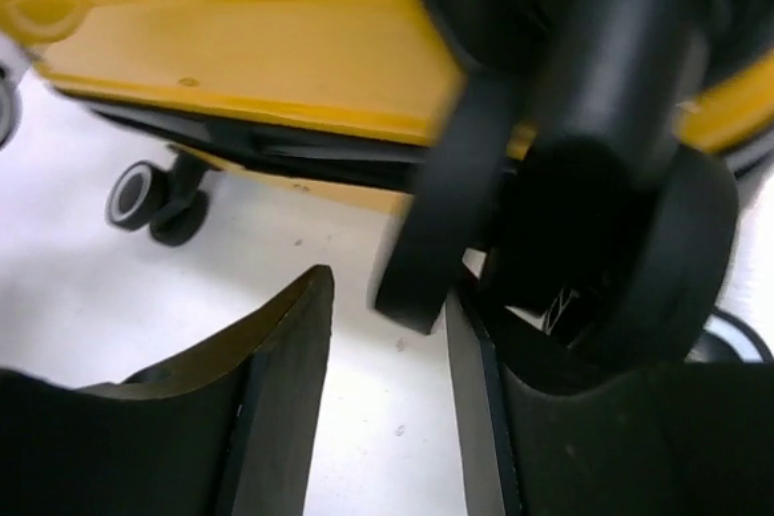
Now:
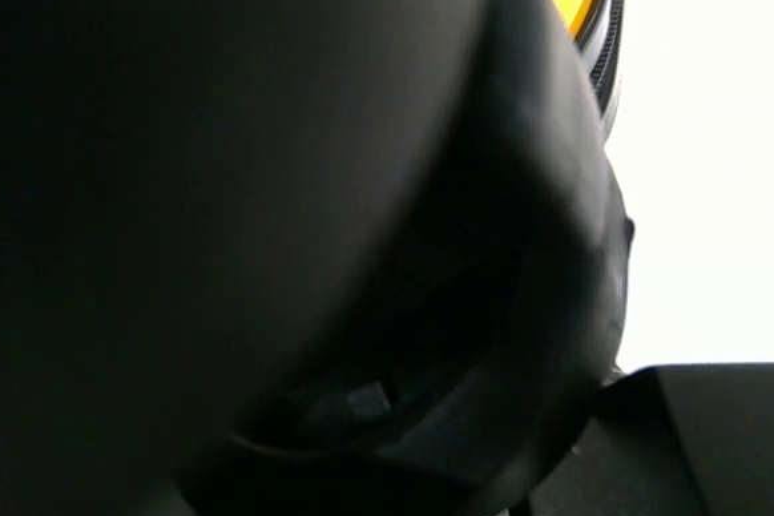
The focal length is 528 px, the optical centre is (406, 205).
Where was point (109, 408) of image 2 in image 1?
on the gripper
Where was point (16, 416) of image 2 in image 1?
on the gripper
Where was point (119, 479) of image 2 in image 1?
on the gripper
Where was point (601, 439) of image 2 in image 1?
on the gripper
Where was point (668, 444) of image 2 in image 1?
on the gripper
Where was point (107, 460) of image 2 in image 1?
on the gripper
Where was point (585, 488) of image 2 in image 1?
on the gripper
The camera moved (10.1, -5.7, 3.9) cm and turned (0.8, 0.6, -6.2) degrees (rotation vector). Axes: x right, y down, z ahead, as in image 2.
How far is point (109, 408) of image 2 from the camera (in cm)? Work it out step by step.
Same point in image 1: it moves with the camera, so can't triangulate
Estimated depth ≈ 4.1 cm
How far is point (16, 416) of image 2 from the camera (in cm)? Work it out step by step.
Same point in image 1: it moves with the camera, so can't triangulate
Estimated depth ≈ 3.3 cm
